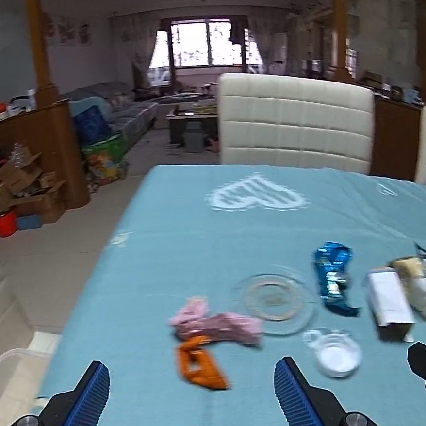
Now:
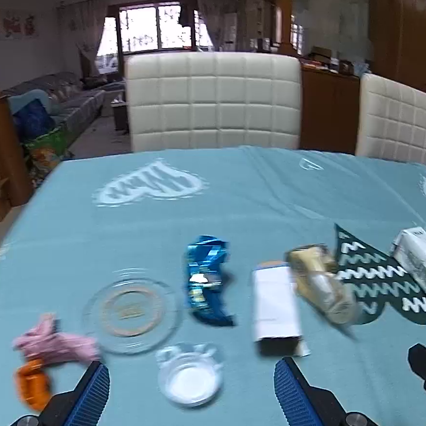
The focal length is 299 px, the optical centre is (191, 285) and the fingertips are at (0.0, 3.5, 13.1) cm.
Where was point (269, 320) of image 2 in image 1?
[391, 310]
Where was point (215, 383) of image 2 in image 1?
[355, 359]
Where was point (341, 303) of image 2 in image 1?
out of view
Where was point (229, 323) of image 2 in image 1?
[353, 314]
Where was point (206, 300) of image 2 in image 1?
[341, 293]
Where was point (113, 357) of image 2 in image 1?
[266, 337]
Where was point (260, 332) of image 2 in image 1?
[386, 319]
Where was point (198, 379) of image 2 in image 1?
[342, 355]
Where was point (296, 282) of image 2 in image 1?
[400, 284]
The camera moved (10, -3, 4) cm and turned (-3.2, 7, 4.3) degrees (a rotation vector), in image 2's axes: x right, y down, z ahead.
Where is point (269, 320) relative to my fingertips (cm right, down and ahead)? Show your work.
Match in image 1: (391, 310)
Lens distortion: too large to triangulate
Depth ≈ 21.9 cm
Right of the camera ≈ 5.9 cm
Down from the camera ≈ 2.6 cm
Offset = (right, down, depth) − fingertips = (5.9, 2.6, 21.9) − (0.0, 3.5, 13.1) = (5.9, -0.9, 8.8) cm
Between the fingers? no
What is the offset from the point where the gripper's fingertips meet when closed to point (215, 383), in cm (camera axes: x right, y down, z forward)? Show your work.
Match in image 1: (355, 359)
Lens distortion: too large to triangulate
Depth ≈ 20.5 cm
Right of the camera ≈ 1.7 cm
Down from the camera ≈ 7.0 cm
Offset = (right, down, depth) − fingertips = (1.7, 7.0, 20.5) − (0.0, 3.5, 13.1) = (1.7, 3.5, 7.4) cm
Between the fingers? no
